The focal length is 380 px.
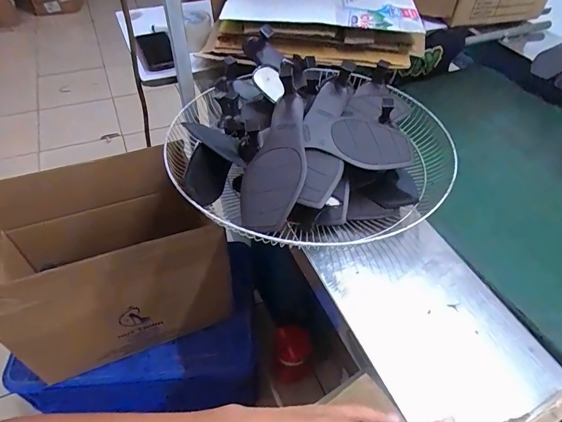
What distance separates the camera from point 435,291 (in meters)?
0.489

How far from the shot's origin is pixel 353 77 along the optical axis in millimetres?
726

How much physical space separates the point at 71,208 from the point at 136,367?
421mm

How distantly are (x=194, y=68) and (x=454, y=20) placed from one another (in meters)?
0.697

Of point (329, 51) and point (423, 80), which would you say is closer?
point (329, 51)

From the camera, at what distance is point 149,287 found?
0.774 m

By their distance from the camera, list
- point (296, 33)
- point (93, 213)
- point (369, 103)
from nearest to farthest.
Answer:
point (369, 103), point (296, 33), point (93, 213)

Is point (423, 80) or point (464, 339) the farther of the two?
point (423, 80)

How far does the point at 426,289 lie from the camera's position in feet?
1.604

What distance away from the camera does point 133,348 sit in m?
0.896

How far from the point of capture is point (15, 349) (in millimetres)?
746

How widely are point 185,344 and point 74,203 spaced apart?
43.9cm

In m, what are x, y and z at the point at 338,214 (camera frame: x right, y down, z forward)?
(0.081, 0.005, 0.530)

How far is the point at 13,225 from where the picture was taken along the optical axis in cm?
88.6

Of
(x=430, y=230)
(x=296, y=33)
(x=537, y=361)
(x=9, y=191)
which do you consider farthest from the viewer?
(x=9, y=191)

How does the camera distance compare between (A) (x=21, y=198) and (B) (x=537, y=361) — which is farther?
(A) (x=21, y=198)

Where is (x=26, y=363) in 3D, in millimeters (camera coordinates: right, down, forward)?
(-533, 319, 794)

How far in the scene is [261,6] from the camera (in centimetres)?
82.4

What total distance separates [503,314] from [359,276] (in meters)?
0.187

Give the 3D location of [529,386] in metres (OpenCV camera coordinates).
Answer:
(0.269, 0.190, 0.411)

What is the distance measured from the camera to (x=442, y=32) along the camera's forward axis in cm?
101.8

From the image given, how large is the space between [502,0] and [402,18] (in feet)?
1.370

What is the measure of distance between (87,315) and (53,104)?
1.855 m
